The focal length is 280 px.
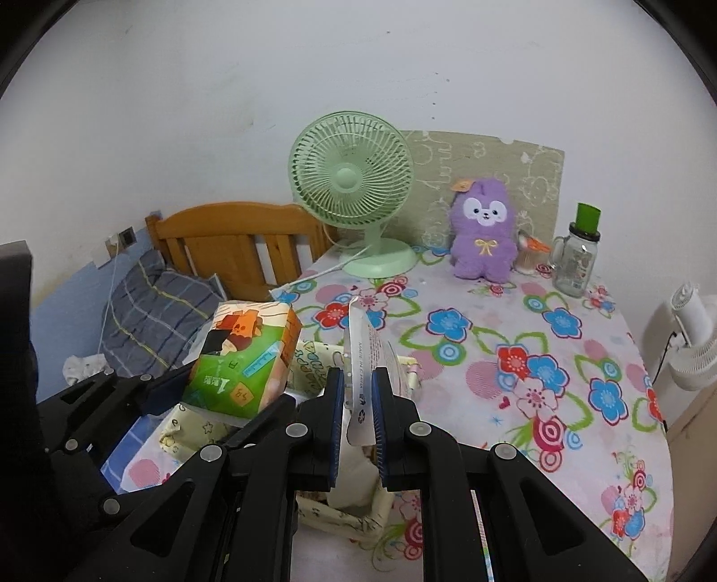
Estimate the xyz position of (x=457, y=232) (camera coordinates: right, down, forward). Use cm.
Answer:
(20.7, -15.2, 52.4)

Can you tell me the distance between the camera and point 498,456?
2.51 inches

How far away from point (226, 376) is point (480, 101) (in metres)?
0.639

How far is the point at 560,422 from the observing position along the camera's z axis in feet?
0.800

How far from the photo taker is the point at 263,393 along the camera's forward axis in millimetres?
124

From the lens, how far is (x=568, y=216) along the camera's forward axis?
1.547 ft

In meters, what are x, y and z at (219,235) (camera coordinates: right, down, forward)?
(-0.476, -0.248, 0.855)

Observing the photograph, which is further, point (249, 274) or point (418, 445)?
point (249, 274)

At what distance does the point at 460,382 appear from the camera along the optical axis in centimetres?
32.5

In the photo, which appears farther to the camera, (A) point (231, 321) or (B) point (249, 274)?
(B) point (249, 274)

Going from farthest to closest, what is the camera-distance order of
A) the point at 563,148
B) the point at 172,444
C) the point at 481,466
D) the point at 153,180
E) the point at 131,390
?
the point at 153,180, the point at 563,148, the point at 172,444, the point at 131,390, the point at 481,466

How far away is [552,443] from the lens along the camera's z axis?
227 mm

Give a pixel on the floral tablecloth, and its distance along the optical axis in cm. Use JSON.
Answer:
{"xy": [515, 357], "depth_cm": 34.4}

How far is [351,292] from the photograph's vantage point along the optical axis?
518 mm

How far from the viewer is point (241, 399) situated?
0.121 meters

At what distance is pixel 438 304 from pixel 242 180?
681 millimetres

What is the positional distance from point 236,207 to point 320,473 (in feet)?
2.813

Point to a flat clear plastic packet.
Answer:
[365, 357]

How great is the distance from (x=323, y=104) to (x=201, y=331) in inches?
28.72
